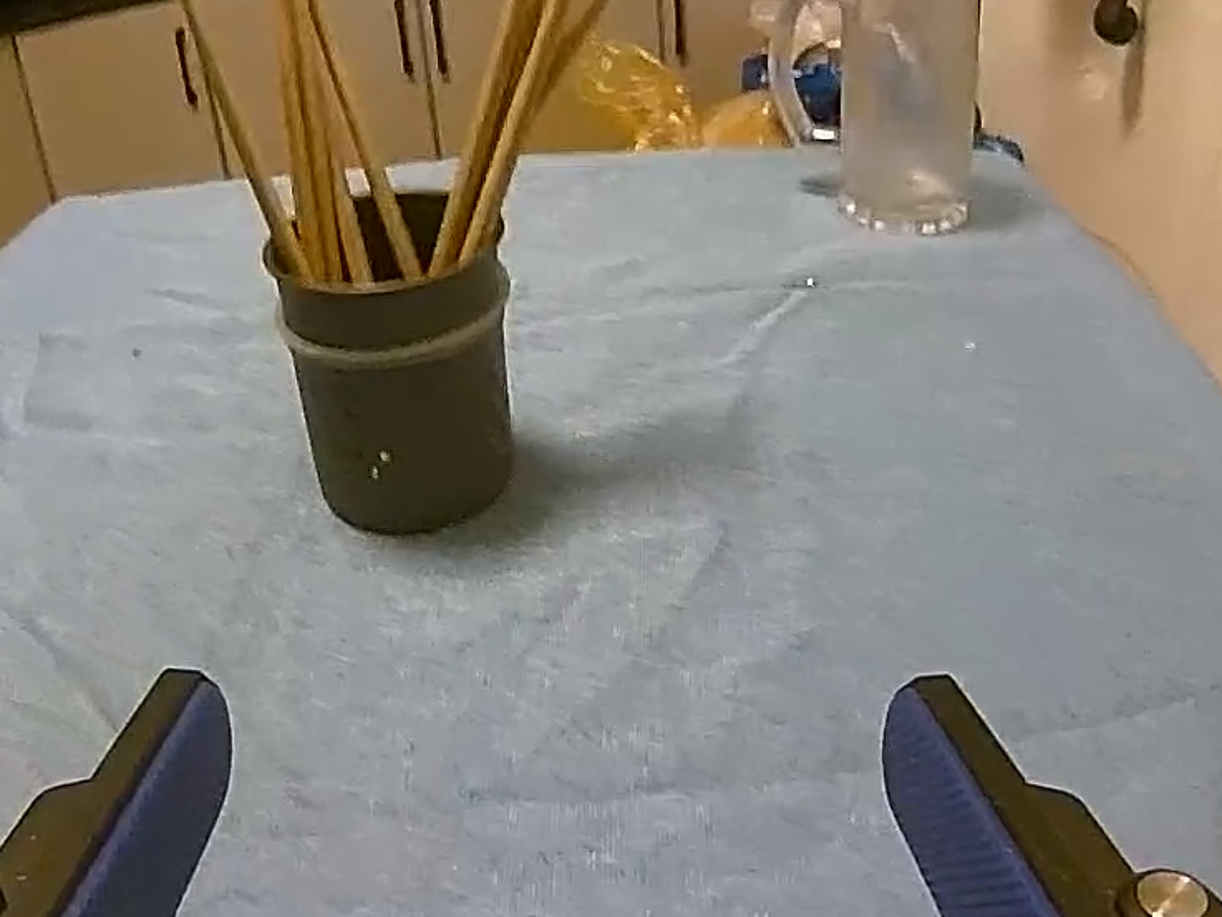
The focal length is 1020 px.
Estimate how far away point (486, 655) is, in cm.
31.1
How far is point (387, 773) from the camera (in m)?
0.27
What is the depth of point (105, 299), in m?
0.55
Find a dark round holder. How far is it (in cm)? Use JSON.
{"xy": [403, 368], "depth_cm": 32.3}
